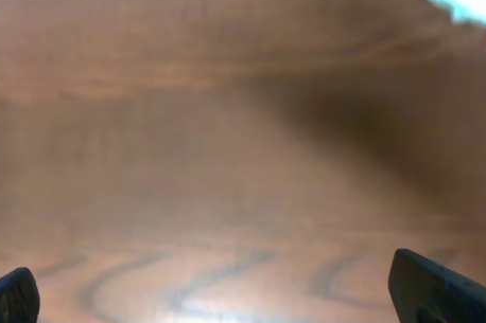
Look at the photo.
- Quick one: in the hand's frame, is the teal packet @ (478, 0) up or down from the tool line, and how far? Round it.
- up by 8 centimetres
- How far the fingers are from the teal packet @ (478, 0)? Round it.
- roughly 38 centimetres
